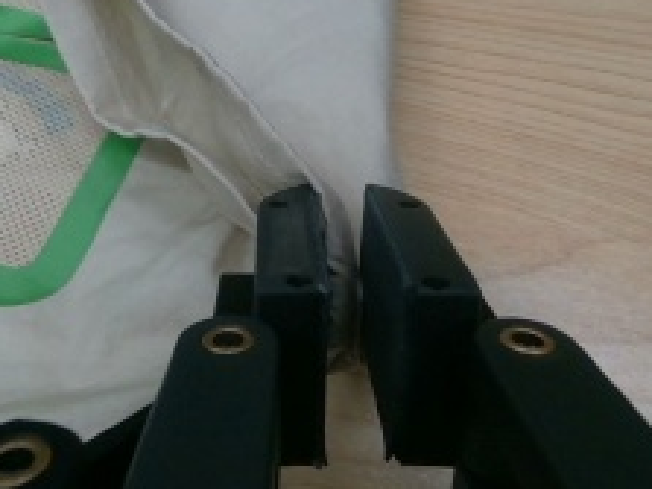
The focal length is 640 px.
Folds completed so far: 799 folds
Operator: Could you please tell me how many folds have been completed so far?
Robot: 799 folds
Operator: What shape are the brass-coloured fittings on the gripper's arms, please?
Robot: Round, ring-shaped
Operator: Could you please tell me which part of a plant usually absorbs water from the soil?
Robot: The roots
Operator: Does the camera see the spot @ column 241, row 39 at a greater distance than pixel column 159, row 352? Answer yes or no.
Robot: yes
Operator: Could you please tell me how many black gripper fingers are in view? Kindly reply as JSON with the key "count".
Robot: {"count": 2}
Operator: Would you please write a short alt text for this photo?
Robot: A black robotic gripper holds its jaws around the edge of a pale fabric item on a light wooden surface.
